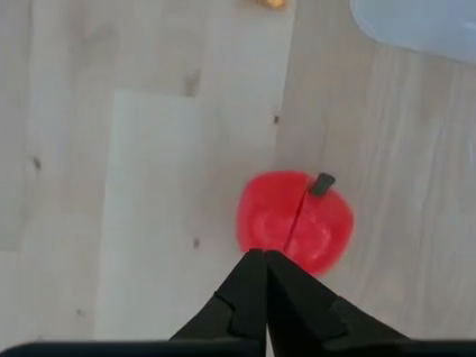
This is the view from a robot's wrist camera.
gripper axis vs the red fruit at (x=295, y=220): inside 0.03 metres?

Yes.

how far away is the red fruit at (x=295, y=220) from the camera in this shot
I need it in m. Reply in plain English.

In camera coordinates, the red fruit at (x=295, y=220) has a depth of 0.168 metres.

